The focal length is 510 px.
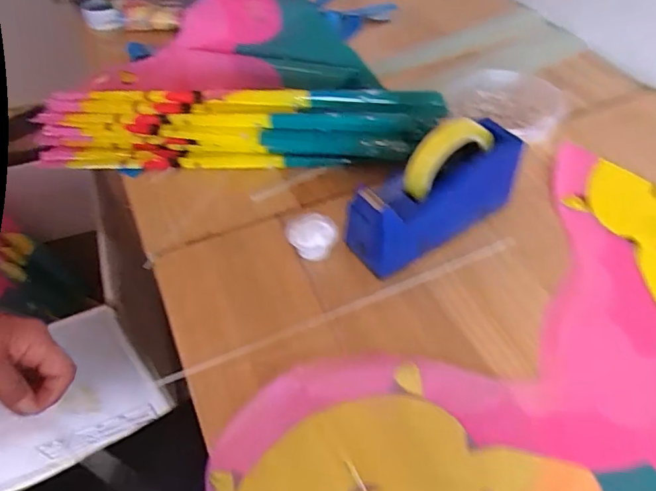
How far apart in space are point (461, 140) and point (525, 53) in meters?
0.425

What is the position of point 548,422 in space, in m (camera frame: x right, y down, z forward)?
(0.195, 0.157, 0.453)

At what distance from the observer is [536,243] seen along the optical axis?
1.897 feet

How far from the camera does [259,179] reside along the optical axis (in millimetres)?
686

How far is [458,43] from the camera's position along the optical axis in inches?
35.20

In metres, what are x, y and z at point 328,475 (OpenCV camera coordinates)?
(0.000, 0.194, 0.432)

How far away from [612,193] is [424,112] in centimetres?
26.4

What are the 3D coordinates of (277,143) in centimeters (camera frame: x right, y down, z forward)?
(-6.7, -13.5, 67.5)

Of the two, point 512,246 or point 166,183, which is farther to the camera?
point 166,183

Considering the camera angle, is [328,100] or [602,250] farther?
[328,100]

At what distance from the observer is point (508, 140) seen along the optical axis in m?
0.554

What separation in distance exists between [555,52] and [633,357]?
0.559m

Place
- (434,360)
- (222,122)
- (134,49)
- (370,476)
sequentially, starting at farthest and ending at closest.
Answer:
1. (134,49)
2. (222,122)
3. (434,360)
4. (370,476)

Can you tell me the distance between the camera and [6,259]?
84.9cm

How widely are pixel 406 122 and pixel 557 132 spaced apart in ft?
0.660

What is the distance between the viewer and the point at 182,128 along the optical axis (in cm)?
70.2

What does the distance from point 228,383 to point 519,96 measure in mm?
557

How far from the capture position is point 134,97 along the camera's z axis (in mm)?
699

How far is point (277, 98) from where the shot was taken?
68.5cm

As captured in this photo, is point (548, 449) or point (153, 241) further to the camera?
point (153, 241)

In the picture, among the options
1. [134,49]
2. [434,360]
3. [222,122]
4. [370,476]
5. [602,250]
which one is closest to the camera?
[370,476]

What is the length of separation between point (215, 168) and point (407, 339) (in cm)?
35.9

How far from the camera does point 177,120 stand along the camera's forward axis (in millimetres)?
701
